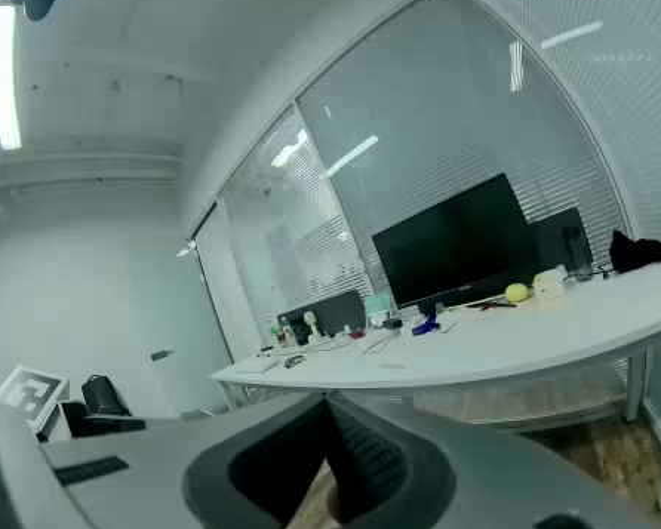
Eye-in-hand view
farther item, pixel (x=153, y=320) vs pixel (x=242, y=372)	Pixel (x=153, y=320)
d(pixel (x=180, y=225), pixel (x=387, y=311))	2.78 m
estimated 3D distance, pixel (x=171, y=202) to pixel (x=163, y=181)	0.38 m
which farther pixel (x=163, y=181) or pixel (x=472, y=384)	Pixel (x=163, y=181)
